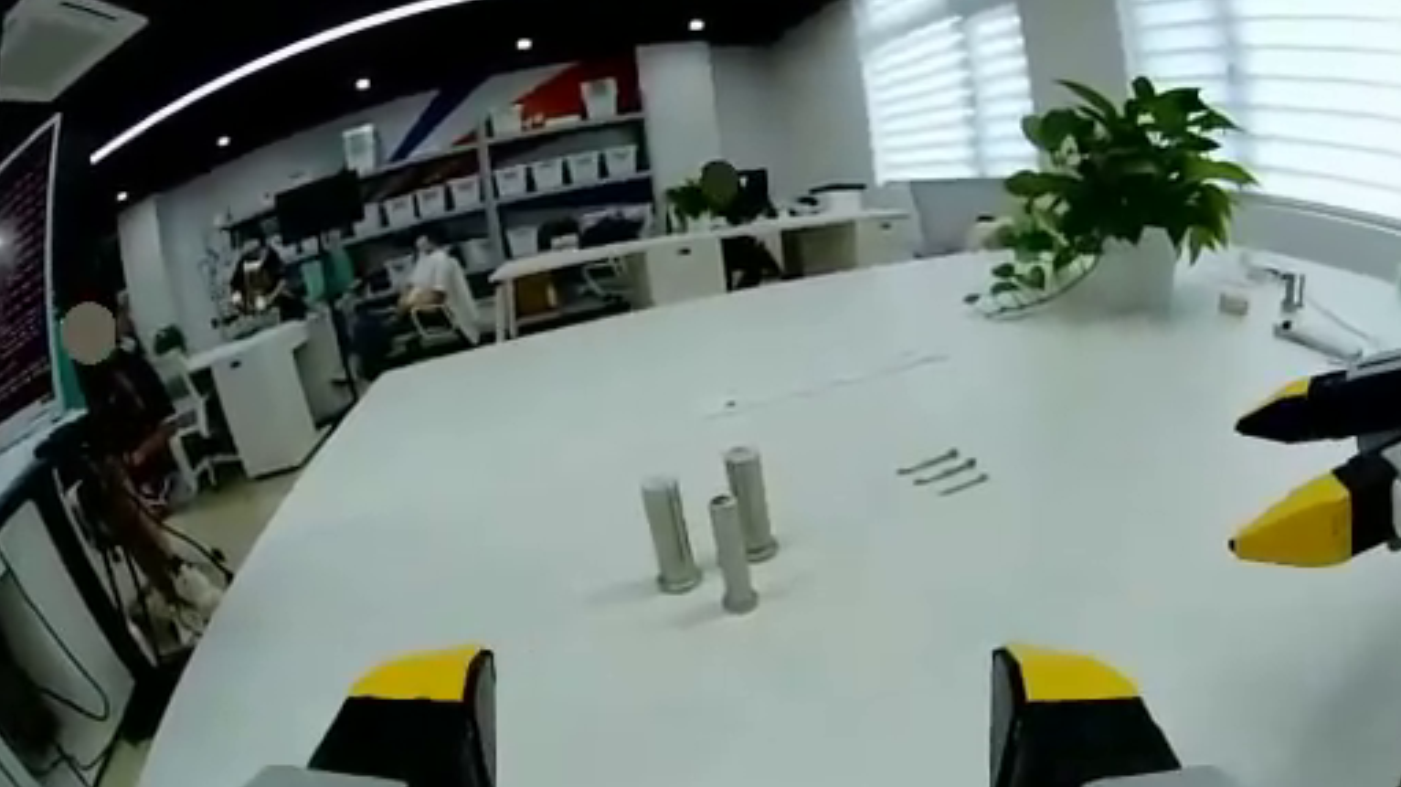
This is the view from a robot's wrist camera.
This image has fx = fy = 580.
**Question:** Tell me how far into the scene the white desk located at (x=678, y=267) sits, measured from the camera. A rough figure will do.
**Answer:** About 2958 millimeters.

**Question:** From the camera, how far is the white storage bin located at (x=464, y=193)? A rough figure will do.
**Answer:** 4564 millimeters or so.

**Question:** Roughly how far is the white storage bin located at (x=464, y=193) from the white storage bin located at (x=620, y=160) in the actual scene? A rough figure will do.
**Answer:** I'd say 1459 millimeters.

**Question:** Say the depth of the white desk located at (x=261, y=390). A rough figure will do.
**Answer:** About 2420 millimeters.

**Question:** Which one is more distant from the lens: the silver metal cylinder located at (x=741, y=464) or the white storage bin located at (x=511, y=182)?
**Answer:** The white storage bin lies farther out.

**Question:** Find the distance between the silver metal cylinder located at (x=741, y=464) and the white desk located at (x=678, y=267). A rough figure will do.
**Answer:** Somewhere around 2763 millimeters.

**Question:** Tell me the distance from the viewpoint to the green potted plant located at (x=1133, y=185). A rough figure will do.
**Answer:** It's about 636 millimeters away.

